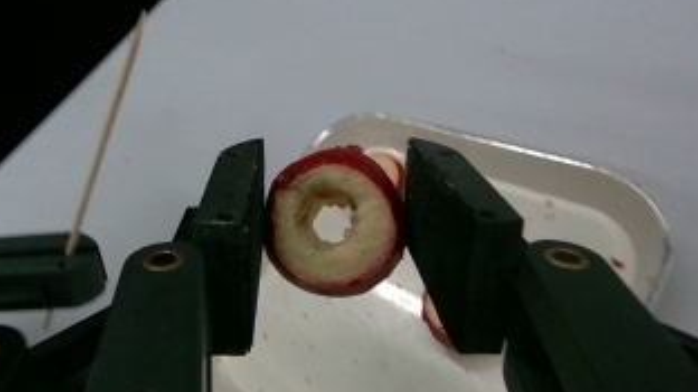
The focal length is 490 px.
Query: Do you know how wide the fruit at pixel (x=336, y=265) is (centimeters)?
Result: 2.1 centimeters
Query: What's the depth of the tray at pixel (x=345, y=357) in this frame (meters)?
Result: 0.189 meters
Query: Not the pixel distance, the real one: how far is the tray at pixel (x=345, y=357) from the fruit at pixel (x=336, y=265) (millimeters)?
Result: 126 millimeters
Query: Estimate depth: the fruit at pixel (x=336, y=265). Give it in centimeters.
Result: 8.0 centimeters
